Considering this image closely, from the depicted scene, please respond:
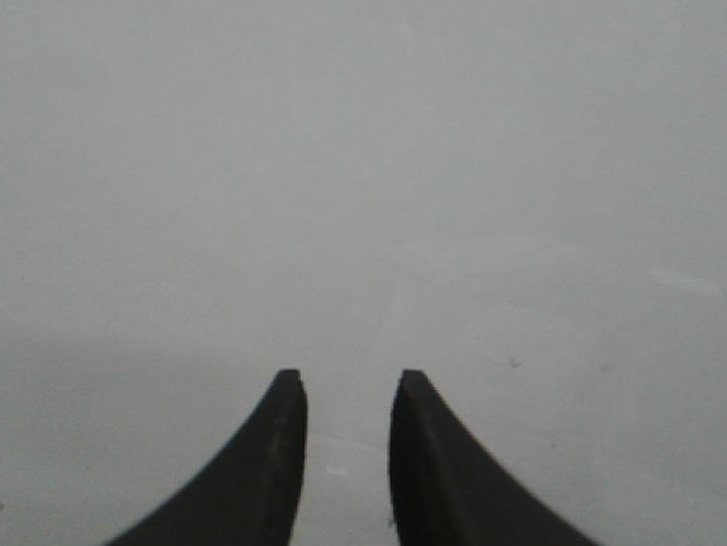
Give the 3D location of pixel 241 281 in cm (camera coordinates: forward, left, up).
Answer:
(20.2, 3.9, -0.3)

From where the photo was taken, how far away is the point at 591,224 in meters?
0.203

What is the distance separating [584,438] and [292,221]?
11.9 cm

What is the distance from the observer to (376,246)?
203 millimetres

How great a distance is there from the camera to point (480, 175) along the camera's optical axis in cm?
20.2

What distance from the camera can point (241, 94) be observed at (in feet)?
0.651

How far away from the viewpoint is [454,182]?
0.201 meters

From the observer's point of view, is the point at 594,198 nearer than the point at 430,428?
No

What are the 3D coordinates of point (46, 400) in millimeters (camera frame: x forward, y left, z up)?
(205, 102, -41)

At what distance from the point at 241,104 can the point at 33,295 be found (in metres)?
0.089

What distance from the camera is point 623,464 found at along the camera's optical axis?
215 mm

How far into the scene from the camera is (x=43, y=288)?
19.9cm

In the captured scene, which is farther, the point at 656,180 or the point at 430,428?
the point at 656,180

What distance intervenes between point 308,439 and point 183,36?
0.451 ft

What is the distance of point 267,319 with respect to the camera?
7.98 inches

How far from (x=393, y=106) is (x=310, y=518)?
143 mm

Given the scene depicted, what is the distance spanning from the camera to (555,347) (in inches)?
8.01

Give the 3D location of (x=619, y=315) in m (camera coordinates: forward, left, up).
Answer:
(0.203, -0.082, -0.013)

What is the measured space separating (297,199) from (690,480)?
0.161 meters

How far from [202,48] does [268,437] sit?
0.142 metres

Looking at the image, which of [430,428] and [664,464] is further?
[664,464]
